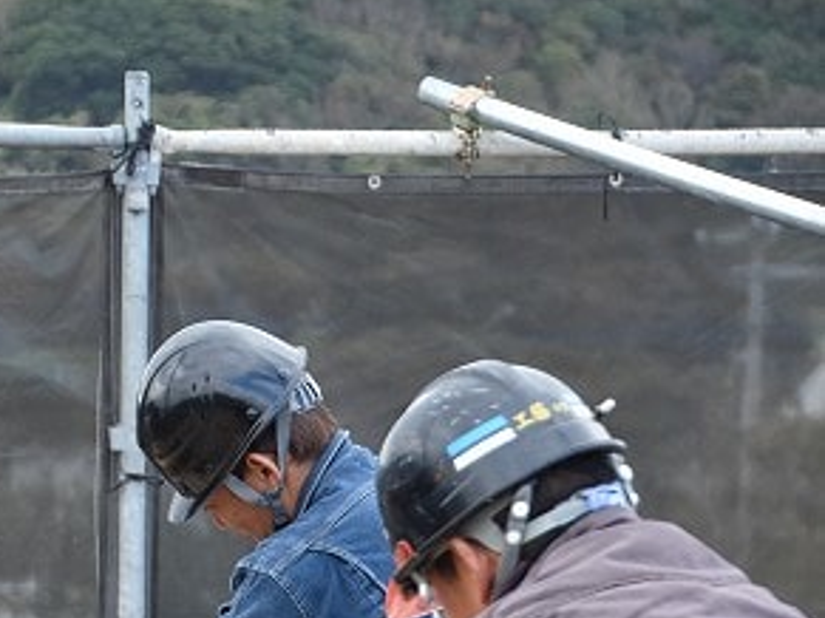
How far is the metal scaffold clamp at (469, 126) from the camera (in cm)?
1360.2
